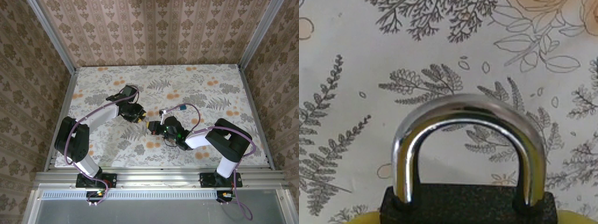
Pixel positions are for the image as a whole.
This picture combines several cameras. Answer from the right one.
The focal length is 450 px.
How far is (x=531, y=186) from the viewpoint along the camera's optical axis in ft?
0.282

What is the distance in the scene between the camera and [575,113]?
220 millimetres

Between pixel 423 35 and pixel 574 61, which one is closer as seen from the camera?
pixel 423 35

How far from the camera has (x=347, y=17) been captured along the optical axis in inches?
5.54

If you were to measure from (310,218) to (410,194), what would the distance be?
111 mm

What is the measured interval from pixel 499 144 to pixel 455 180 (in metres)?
0.026

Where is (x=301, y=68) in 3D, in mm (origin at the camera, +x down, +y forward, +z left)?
(-14, 145, 46)

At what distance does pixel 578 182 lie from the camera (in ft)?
0.848

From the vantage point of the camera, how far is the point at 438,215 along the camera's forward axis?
0.284 feet

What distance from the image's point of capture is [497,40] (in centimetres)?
17.2

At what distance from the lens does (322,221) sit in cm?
18.9

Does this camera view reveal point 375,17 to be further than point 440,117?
Yes

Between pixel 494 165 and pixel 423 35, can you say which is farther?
pixel 494 165

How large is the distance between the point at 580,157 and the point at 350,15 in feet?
0.506

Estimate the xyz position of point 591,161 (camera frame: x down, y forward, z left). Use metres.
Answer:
(0.028, 0.252, -0.080)

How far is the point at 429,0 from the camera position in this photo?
5.88 inches
